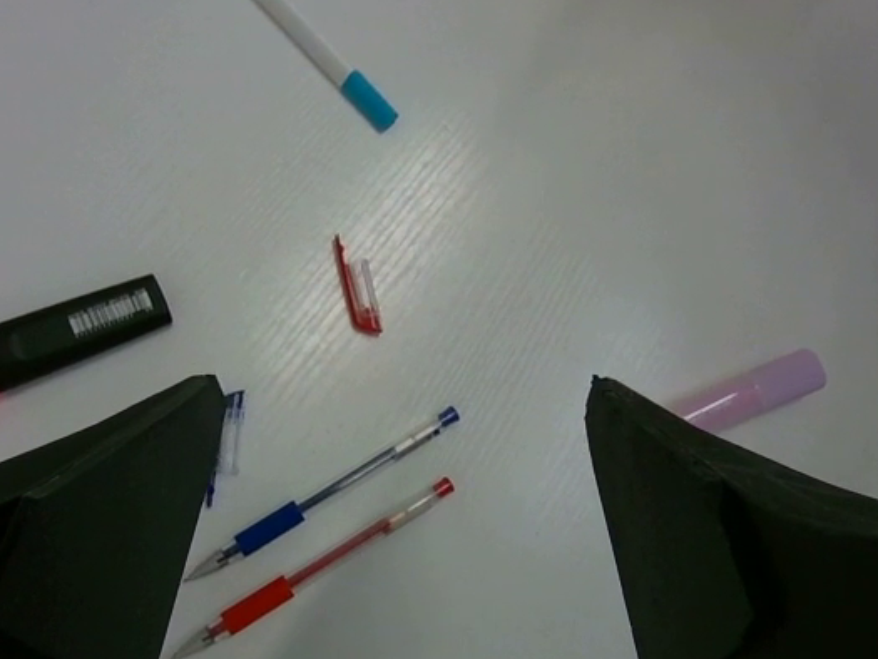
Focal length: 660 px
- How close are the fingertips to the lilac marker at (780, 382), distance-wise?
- 296 millimeters.
